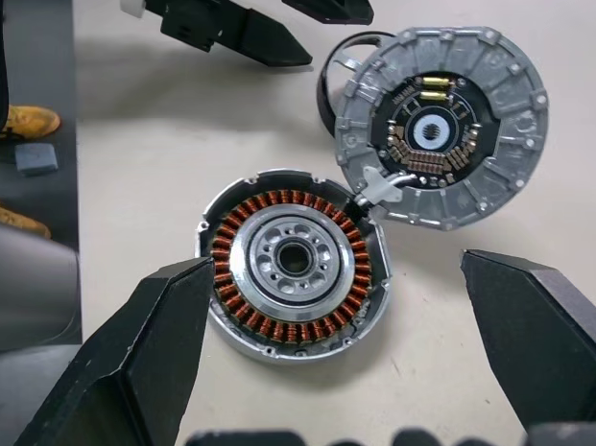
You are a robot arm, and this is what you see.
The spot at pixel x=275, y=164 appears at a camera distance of 23.0 centimetres.
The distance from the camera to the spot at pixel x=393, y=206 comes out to 17.0 centimetres.
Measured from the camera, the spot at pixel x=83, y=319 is 17.4 centimetres away.
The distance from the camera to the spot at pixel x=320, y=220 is 17.8 centimetres.
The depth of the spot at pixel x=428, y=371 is 18.4 centimetres.
